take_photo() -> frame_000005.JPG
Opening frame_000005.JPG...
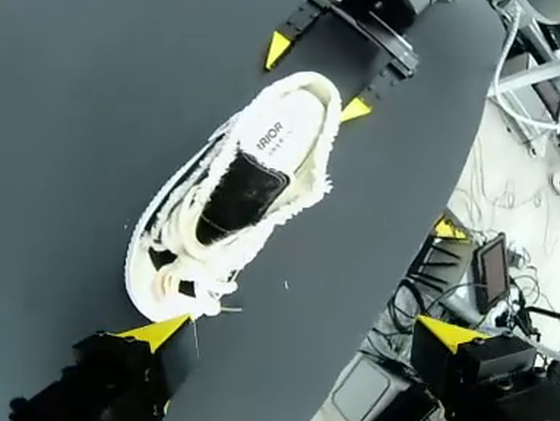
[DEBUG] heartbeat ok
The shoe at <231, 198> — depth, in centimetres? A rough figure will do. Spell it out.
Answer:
Twenty centimetres
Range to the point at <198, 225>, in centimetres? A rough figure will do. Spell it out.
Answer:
Twenty centimetres
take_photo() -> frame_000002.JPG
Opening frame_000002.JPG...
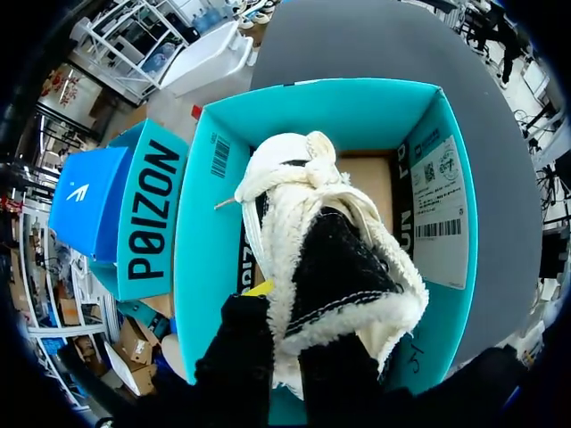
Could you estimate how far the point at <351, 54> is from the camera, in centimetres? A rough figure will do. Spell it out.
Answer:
Twenty-eight centimetres
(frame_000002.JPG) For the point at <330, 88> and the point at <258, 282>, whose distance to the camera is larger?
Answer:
The point at <258, 282>
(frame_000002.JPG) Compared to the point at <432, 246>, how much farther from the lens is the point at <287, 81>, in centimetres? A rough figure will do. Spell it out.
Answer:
Seventeen centimetres
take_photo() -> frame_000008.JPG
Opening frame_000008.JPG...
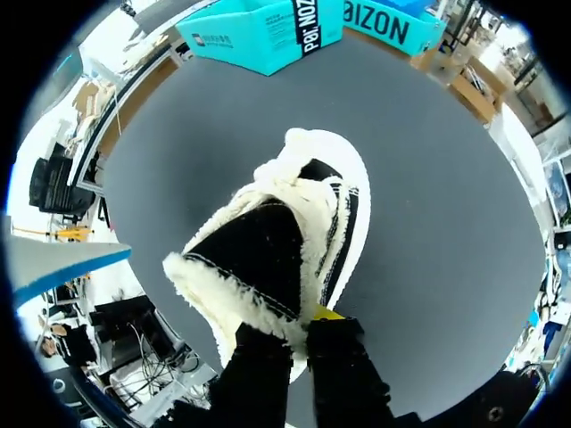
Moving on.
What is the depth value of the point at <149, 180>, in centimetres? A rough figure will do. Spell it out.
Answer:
Twenty-six centimetres
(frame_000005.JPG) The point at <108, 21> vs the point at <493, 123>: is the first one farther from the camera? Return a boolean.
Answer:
False
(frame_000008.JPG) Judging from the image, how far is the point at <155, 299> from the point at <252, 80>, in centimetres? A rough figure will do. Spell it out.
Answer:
Forty-three centimetres
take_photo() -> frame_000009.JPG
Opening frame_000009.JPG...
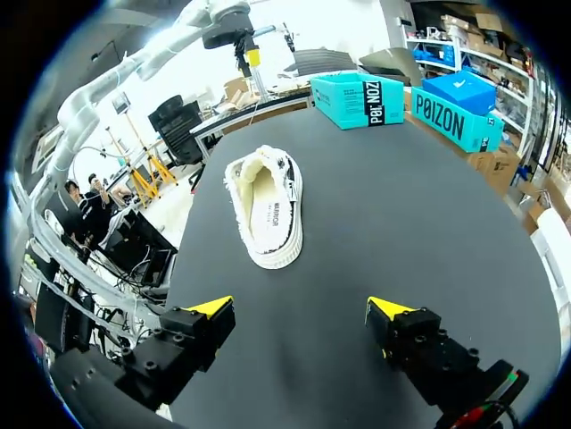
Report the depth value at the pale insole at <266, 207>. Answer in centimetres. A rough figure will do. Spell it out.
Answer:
Twenty-eight centimetres
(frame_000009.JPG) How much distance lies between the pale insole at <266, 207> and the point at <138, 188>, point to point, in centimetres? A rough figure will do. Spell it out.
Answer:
Three hundred fifty-five centimetres
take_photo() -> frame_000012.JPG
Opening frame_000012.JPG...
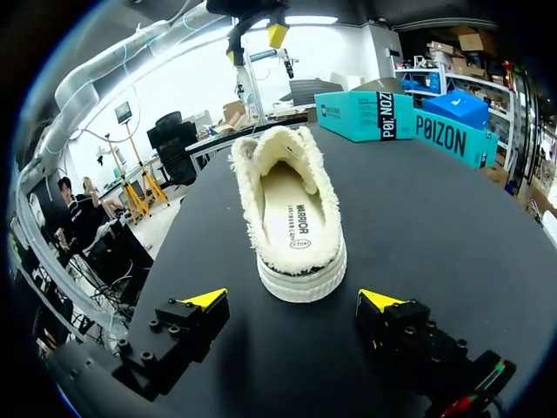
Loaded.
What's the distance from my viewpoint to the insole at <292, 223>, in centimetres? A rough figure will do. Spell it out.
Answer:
Fifteen centimetres
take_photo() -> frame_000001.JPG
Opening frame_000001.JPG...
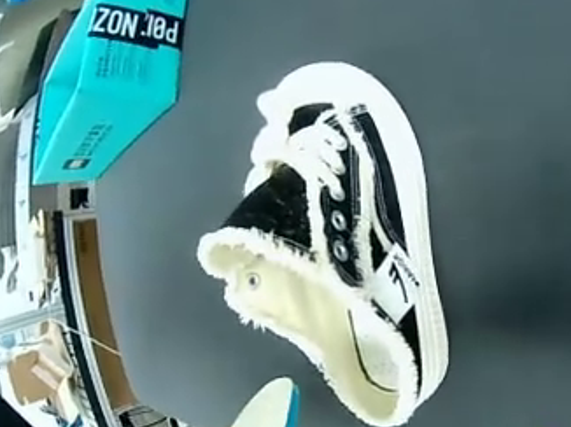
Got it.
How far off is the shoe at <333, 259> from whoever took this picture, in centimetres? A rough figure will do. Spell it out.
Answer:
Eighteen centimetres
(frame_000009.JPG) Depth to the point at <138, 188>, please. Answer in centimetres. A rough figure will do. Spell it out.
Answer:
Two hundred thirty-eight centimetres
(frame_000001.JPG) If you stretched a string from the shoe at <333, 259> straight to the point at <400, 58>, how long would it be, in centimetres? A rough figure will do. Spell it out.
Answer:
Seventeen centimetres
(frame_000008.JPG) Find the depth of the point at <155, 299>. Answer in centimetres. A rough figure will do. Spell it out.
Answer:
Twenty-four centimetres
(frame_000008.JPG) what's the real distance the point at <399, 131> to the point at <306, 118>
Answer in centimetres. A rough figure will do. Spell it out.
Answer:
Fourteen centimetres
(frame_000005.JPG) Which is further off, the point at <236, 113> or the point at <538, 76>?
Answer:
The point at <538, 76>
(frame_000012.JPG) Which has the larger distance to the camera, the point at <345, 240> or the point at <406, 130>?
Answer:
The point at <406, 130>
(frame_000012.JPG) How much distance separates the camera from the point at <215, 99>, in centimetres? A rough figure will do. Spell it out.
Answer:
Two hundred sixty-one centimetres
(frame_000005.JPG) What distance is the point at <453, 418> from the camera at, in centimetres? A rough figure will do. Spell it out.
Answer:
Six centimetres
